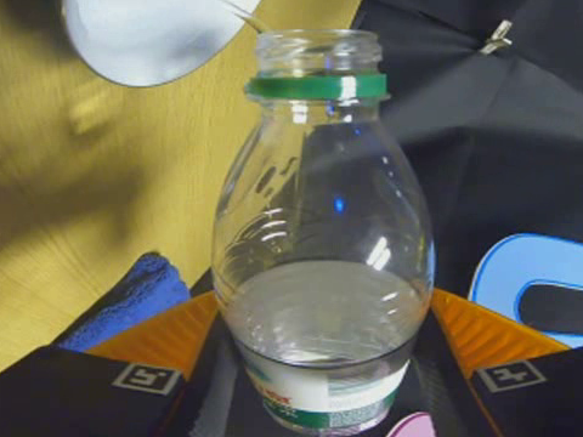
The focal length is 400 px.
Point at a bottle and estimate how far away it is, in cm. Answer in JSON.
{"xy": [324, 249], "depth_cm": 9.5}
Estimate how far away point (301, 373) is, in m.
0.10
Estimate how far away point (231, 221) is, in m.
0.10
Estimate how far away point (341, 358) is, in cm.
9.9
